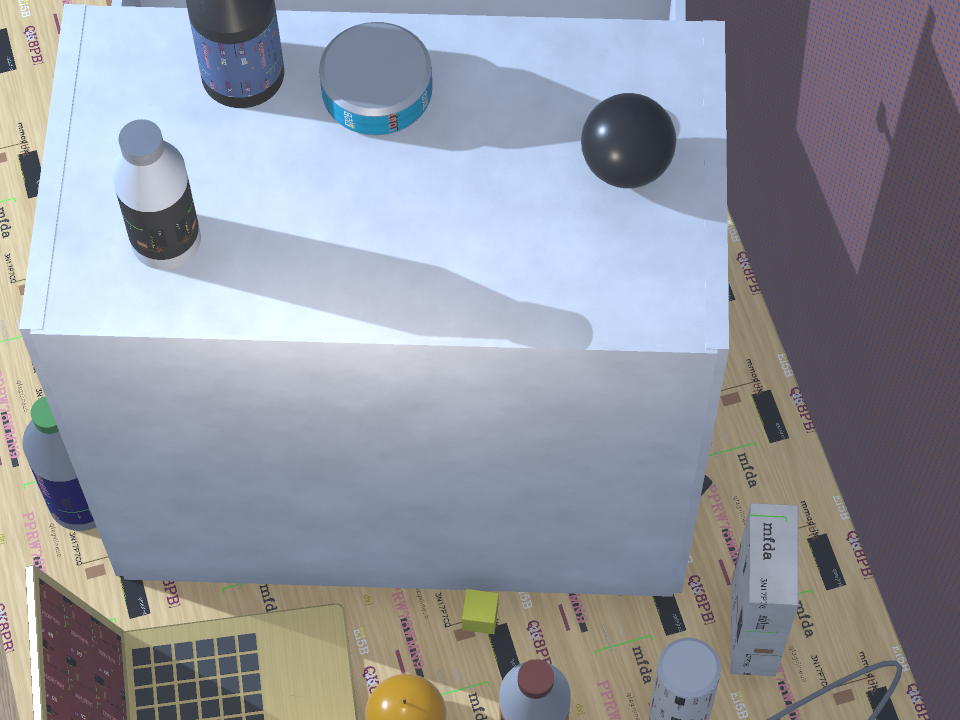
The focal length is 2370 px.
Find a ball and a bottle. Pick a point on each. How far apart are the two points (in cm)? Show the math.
Ball: pixel (628, 140), depth ≈ 171.8 cm
Bottle: pixel (155, 197), depth ≈ 165.8 cm
Gap across the image ≈ 33.8 cm
Depth gap = 171.8 − 165.8 = 6.0 cm
Distance = √(gap across the image² + depth gap²) = √(33.8² + 6.0²) = 34.3 cm
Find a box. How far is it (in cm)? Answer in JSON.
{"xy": [764, 589], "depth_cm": 196.1}
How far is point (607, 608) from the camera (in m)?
2.146
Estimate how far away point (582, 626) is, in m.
2.138
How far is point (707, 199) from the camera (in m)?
1.771
